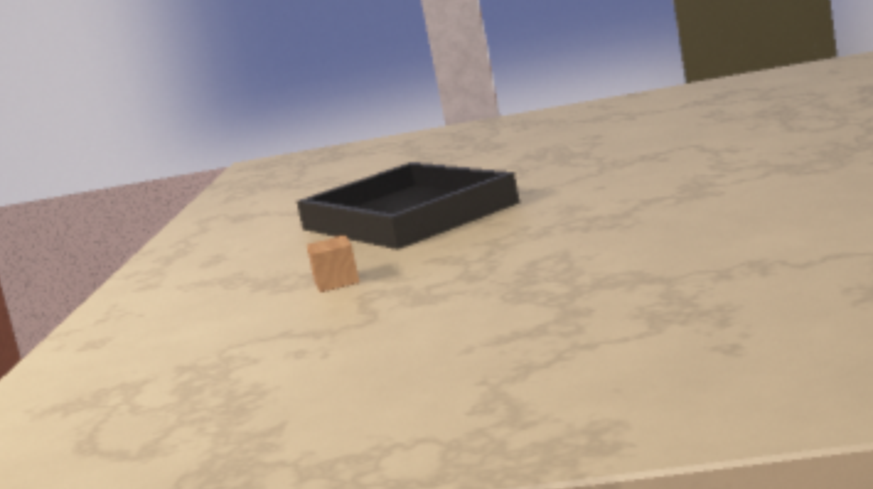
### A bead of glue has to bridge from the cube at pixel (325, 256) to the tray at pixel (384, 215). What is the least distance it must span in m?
0.047

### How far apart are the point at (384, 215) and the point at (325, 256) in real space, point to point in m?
0.085

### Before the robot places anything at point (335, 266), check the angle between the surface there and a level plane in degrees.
90

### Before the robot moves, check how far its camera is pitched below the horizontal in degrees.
16

